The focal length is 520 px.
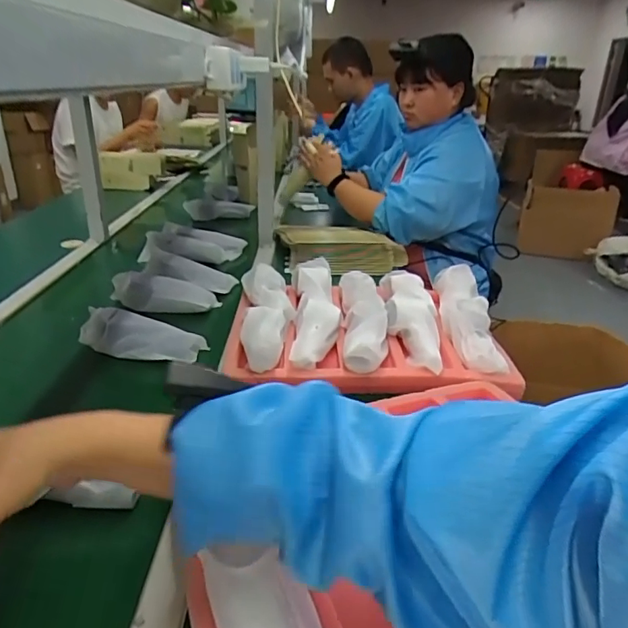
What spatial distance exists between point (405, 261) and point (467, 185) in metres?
0.256

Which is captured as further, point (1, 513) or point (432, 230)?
point (432, 230)

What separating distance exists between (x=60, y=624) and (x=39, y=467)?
0.356 metres

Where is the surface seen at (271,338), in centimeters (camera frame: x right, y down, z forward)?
(-5.8, 3.3, 70.1)

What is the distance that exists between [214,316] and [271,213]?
1.791ft

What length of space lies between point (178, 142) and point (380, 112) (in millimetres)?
1037

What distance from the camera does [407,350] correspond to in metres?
0.775

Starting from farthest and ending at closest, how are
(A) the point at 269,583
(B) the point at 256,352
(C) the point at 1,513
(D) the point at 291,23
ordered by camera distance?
(D) the point at 291,23 → (B) the point at 256,352 → (A) the point at 269,583 → (C) the point at 1,513

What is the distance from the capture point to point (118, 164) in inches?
65.27

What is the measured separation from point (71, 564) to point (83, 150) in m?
1.033

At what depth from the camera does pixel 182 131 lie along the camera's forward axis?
2305 millimetres

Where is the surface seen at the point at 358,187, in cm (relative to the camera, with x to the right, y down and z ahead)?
(11.7, -33.0, 135.0)

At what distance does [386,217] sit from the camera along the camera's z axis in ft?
4.252

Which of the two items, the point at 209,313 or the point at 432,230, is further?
the point at 432,230

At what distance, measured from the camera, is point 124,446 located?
0.345 m

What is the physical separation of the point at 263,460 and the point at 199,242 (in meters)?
0.883

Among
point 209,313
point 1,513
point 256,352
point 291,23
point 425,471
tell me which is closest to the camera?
point 425,471

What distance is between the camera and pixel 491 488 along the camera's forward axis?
9.79 inches

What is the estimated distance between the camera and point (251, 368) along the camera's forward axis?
70.4 centimetres

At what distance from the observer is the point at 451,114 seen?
1334 mm

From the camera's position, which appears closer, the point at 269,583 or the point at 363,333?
the point at 269,583

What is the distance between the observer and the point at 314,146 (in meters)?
1.449

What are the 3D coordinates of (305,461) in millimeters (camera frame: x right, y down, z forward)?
(-6, 97, 340)
